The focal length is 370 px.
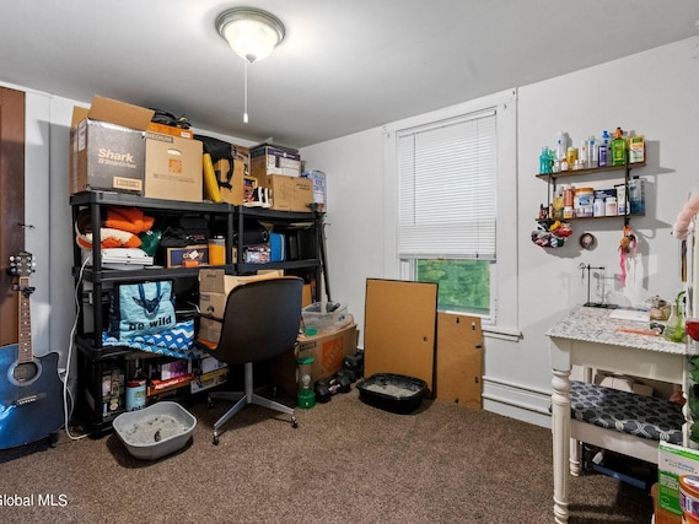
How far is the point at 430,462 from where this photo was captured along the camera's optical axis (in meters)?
2.04

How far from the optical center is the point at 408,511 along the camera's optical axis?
1661 millimetres

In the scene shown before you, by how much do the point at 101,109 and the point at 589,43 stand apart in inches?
107

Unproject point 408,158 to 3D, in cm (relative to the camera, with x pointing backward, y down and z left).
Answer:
(-315, -89, -50)

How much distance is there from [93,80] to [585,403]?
328cm

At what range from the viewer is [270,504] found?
5.52 ft

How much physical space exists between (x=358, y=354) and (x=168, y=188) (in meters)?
2.08

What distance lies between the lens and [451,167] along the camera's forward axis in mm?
2938

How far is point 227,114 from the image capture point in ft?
9.62

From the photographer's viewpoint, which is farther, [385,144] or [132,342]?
[385,144]

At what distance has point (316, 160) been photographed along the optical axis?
3787mm

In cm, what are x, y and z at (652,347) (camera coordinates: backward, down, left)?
(-137, 31, -110)

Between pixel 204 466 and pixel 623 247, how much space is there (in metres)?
2.65

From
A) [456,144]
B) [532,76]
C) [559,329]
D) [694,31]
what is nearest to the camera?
[559,329]

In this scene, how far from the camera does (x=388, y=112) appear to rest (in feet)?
9.73

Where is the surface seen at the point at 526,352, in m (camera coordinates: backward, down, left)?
(-2.58, 0.63, -1.22)

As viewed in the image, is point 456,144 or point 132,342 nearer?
point 132,342

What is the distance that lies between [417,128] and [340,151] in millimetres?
819

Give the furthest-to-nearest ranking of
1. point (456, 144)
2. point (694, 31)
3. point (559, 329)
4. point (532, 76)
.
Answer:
1. point (456, 144)
2. point (532, 76)
3. point (694, 31)
4. point (559, 329)

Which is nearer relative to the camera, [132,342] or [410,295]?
[132,342]

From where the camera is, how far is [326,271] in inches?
143

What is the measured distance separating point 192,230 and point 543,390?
2.74m

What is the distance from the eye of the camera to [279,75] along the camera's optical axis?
2292 mm
